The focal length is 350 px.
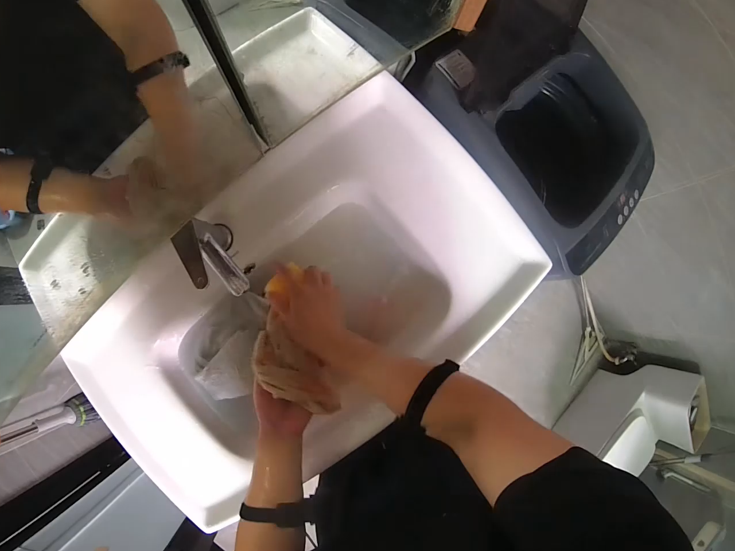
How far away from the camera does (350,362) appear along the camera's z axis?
1.543ft

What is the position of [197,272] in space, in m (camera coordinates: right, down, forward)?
(-0.193, -0.001, 0.369)

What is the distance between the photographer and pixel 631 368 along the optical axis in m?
1.280

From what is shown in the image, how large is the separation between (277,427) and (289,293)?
0.192m

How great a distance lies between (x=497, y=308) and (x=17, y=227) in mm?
2063

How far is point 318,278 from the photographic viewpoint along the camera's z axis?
0.514 m

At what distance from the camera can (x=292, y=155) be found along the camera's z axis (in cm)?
54.7

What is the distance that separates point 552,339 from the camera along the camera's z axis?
141.0 centimetres

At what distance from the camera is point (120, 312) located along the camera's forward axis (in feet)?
1.631

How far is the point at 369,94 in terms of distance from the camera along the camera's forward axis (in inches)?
21.53

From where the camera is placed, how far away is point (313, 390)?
0.455 meters

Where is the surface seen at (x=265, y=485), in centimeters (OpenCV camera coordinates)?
(-12.4, 28.3, 39.4)

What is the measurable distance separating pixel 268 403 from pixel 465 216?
41.7 centimetres

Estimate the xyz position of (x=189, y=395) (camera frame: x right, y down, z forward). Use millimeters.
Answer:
(-310, 222, 546)

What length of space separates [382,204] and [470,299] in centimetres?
21.6

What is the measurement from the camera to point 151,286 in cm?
50.6

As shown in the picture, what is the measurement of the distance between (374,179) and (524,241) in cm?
28.3
